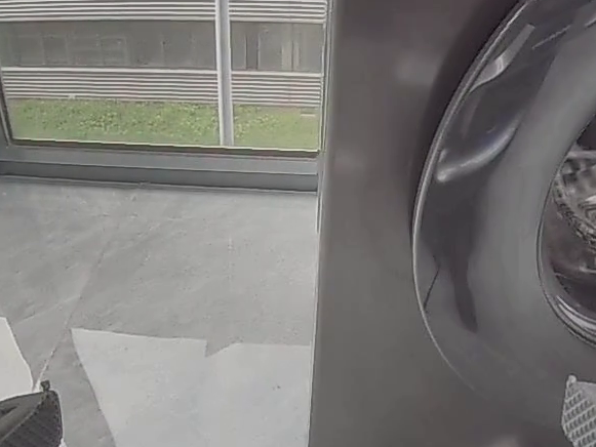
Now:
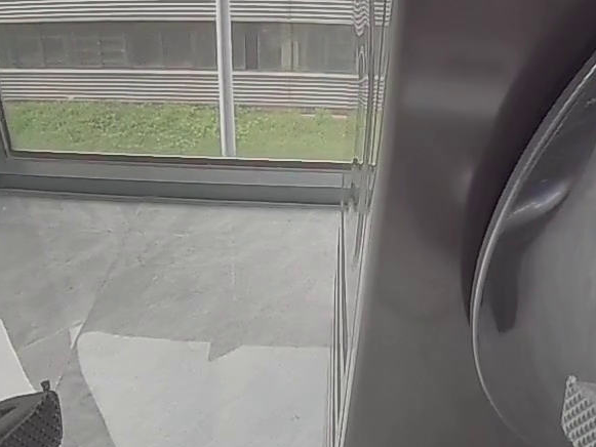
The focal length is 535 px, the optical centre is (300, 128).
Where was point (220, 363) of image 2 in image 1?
[207, 338]
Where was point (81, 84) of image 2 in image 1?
[80, 74]
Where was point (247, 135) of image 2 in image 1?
[247, 134]
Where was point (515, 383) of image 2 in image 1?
[460, 337]
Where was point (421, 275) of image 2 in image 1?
[370, 232]
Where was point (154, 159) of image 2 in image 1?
[150, 147]
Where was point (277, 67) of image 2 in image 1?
[277, 67]
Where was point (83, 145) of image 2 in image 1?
[82, 133]
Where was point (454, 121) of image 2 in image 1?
[392, 90]
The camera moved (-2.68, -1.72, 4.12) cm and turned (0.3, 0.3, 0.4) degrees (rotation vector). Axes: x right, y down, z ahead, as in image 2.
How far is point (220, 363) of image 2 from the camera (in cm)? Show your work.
In image 1: (207, 338)
Lens distortion: too large to triangulate
Estimated depth ≈ 73.3 cm
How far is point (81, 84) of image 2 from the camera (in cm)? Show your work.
In image 1: (80, 74)
Lens distortion: too large to triangulate
Estimated depth ≈ 107.3 cm
